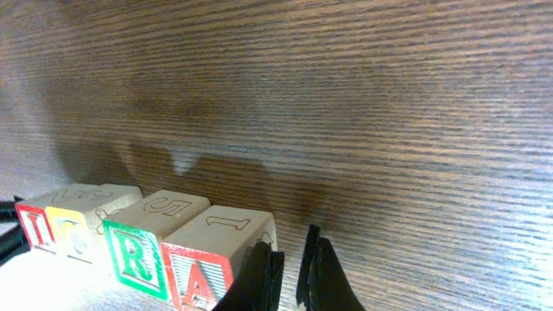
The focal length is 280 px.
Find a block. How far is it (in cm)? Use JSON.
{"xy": [206, 249], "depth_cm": 9.0}
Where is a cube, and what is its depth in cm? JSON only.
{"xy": [29, 207], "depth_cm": 13.8}
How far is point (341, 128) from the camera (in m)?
0.090
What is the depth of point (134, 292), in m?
0.176
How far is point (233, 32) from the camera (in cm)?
9.8
